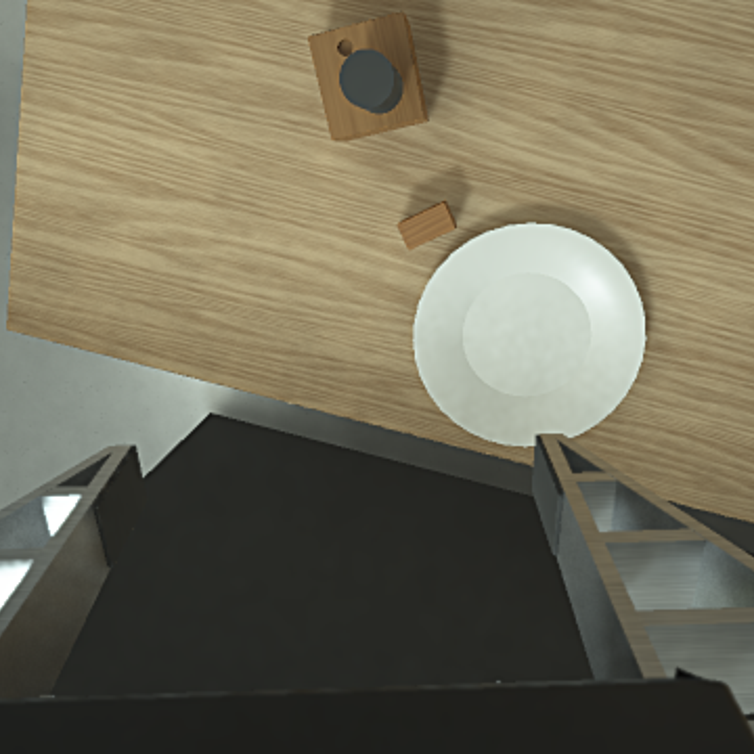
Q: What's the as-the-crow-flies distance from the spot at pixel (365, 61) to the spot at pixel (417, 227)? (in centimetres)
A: 13.0 cm
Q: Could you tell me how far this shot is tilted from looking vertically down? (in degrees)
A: 19°
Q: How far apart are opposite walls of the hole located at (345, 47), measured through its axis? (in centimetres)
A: 1.1 cm
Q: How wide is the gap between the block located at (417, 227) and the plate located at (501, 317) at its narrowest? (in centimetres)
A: 1.4 cm
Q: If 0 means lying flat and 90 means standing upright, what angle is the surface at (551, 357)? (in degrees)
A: 0°
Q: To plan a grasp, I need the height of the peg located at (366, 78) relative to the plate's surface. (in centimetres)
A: 5.9 cm
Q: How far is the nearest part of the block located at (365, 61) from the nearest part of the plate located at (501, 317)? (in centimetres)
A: 9.1 cm
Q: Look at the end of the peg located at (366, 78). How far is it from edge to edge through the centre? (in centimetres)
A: 3.3 cm
